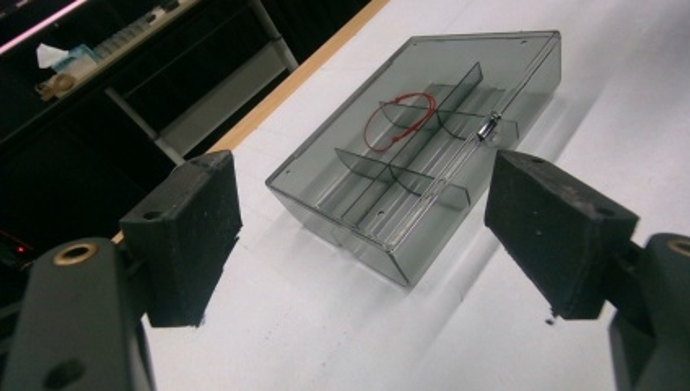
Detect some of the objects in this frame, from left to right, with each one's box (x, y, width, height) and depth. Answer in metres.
- white tissue: [36, 44, 32, 24]; 1.035 m
- clear plastic compartment box: [267, 31, 294, 254]; 0.250 m

